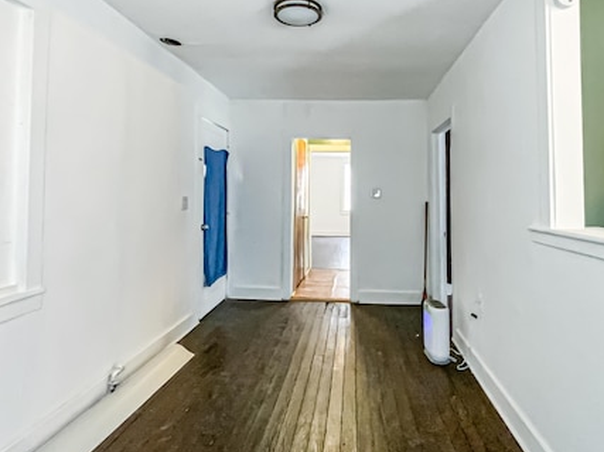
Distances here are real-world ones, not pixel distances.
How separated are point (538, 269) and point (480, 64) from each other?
1.53 m

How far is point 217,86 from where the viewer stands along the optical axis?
450cm

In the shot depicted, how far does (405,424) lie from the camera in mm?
2427

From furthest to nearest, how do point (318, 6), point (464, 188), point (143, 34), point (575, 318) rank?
1. point (464, 188)
2. point (143, 34)
3. point (318, 6)
4. point (575, 318)

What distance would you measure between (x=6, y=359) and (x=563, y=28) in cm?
280

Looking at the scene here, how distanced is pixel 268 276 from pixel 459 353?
2374 mm

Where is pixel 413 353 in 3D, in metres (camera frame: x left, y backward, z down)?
(-0.87, -3.54, 1.01)

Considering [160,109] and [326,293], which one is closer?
[160,109]

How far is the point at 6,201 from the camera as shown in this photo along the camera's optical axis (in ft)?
5.99

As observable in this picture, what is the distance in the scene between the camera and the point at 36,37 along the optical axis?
190 cm

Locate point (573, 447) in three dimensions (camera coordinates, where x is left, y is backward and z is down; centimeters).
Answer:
(-105, -180, 87)

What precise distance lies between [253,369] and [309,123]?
303 cm

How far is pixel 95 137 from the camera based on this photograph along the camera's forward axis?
2.38 meters

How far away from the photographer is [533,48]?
214 centimetres

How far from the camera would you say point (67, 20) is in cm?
213

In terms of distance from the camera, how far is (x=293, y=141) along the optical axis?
5.17m

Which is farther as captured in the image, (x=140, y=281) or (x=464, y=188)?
(x=464, y=188)

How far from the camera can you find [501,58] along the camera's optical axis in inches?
102

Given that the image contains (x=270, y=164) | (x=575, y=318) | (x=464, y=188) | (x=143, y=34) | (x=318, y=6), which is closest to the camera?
(x=575, y=318)

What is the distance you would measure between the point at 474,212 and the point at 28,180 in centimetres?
281

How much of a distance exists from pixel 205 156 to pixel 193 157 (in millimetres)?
335

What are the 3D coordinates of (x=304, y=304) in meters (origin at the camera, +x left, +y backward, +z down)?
(-0.02, -5.06, 0.90)

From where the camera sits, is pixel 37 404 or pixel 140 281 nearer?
pixel 37 404
